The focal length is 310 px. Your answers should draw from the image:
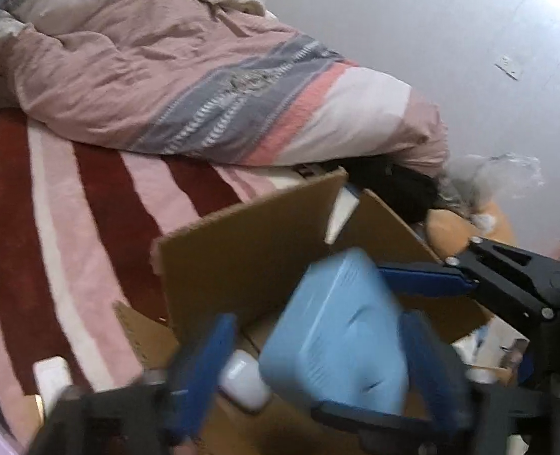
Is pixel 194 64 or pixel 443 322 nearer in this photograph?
pixel 443 322

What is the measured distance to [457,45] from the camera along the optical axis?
146.1cm

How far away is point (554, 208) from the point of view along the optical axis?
1.34m

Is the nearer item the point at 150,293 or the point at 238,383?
the point at 238,383

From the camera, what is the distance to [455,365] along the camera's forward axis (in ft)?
0.25

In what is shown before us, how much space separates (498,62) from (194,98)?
1.85m

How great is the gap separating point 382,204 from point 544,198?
192.9cm

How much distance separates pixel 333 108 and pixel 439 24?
5.716ft

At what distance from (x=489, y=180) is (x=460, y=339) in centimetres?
42.4

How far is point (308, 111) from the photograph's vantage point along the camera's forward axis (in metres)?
0.48

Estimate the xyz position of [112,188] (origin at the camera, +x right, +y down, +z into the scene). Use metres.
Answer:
(-0.233, -0.054, 0.381)

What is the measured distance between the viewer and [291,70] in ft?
1.80

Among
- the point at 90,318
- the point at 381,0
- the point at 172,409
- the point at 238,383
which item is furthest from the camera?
the point at 381,0

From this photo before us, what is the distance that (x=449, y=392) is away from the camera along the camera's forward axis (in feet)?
0.21

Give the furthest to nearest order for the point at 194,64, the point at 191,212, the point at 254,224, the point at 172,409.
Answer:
1. the point at 194,64
2. the point at 191,212
3. the point at 254,224
4. the point at 172,409

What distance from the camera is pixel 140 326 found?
12.4 centimetres

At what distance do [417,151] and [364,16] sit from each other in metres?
1.90

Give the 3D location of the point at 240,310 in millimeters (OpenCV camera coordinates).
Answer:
(-33, 67, 246)

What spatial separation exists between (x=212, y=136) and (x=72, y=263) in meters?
0.27

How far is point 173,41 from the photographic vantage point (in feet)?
1.75

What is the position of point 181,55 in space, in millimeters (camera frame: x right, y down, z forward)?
(-201, -334, 517)

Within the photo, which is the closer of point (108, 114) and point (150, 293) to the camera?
point (150, 293)

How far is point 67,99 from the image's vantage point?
1.275ft
